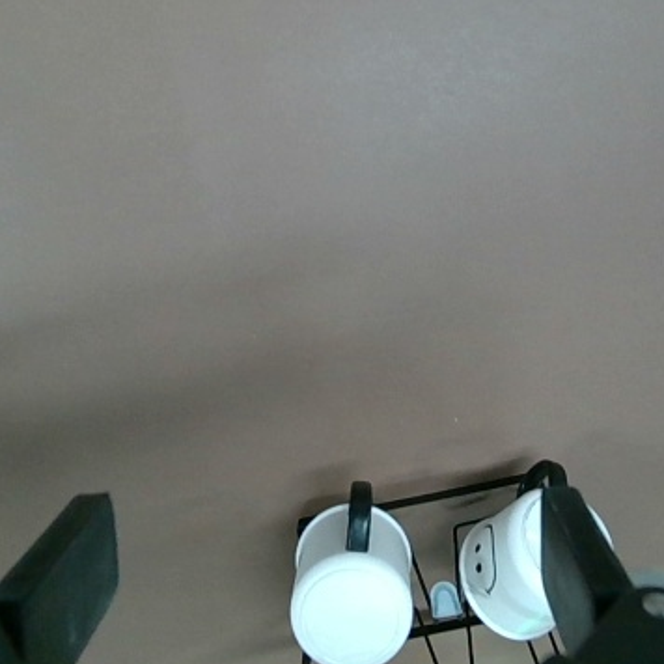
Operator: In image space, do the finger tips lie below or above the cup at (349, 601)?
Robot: above
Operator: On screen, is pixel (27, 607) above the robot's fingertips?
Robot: no
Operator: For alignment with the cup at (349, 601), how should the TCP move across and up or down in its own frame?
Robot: left by 0.006 meters, down by 0.235 meters
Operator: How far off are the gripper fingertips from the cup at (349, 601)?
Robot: 0.397 meters
